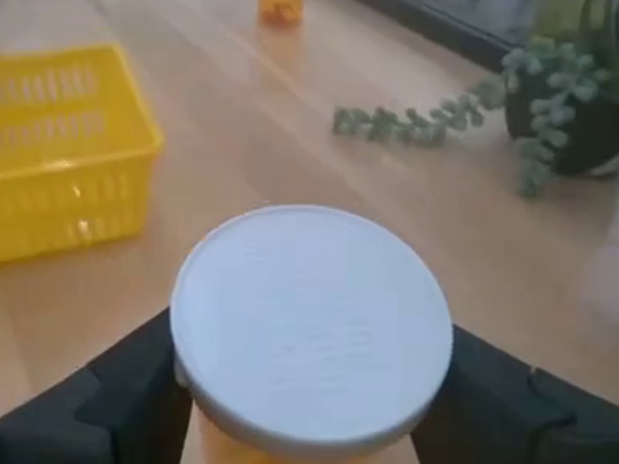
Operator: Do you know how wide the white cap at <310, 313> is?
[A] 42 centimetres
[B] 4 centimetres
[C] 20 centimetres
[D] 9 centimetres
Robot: B
